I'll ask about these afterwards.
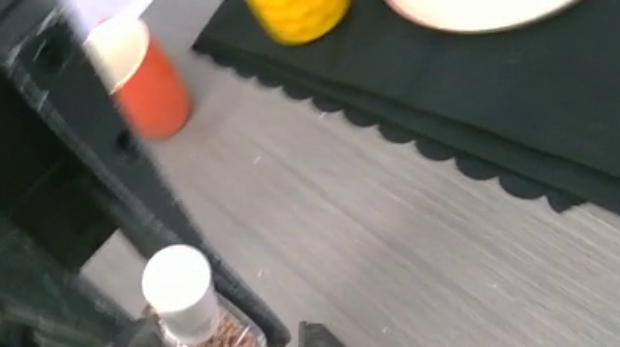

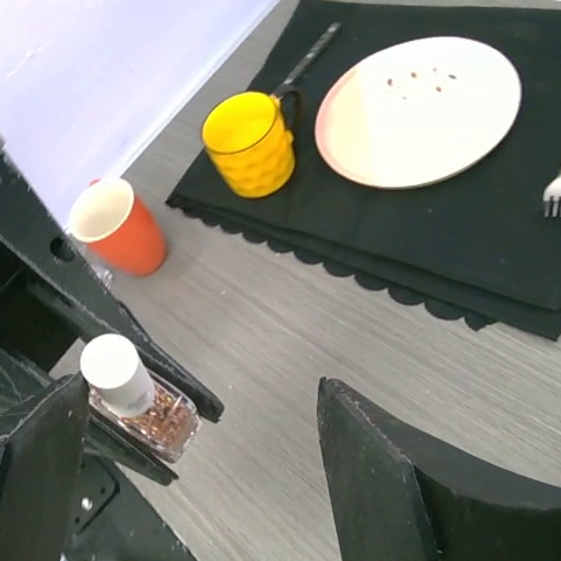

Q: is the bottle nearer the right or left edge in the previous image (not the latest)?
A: left
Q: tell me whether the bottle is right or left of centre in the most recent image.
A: left
